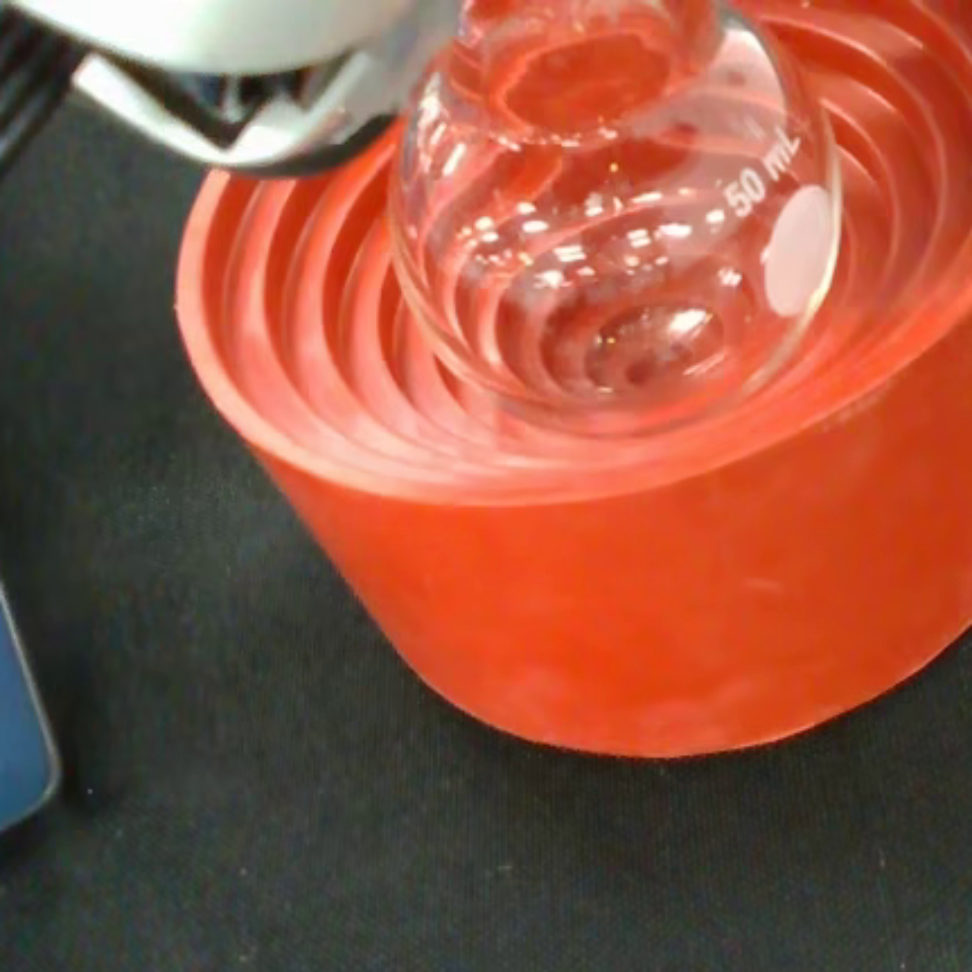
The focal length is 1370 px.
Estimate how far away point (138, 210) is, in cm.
24.1
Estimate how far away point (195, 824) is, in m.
0.172
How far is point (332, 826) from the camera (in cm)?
16.7
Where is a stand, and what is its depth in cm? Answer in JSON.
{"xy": [707, 587], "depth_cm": 13.2}
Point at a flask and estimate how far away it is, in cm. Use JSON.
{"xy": [616, 251], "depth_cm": 14.5}
